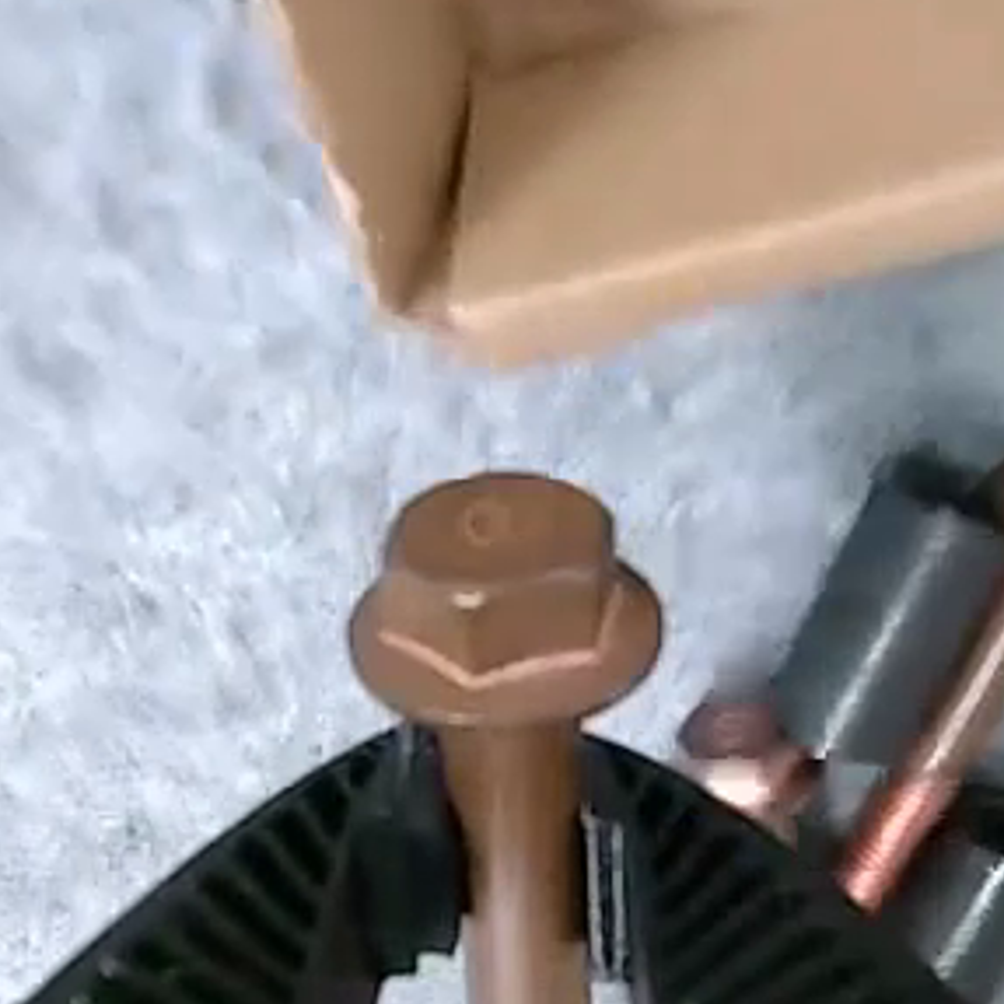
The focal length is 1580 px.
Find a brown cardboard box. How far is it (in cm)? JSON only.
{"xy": [690, 1], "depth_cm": 16.9}
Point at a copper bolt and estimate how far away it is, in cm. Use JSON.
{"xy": [736, 753], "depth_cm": 20.7}
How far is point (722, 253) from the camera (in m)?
0.13
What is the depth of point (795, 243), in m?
0.13
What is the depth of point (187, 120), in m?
0.17
